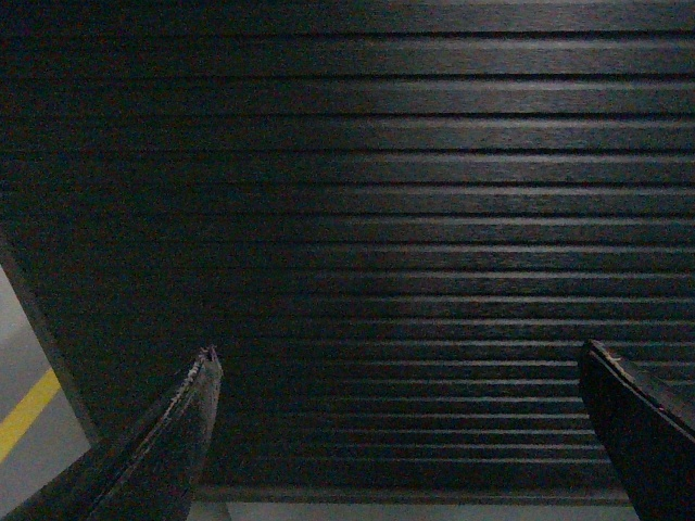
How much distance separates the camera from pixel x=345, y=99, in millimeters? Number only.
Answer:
272
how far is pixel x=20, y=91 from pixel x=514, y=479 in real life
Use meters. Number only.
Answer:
0.533
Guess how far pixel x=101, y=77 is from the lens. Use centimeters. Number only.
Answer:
26.9
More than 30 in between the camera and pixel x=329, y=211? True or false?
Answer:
false
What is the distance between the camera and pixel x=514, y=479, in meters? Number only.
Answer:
0.454
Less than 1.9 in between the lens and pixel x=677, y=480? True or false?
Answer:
false
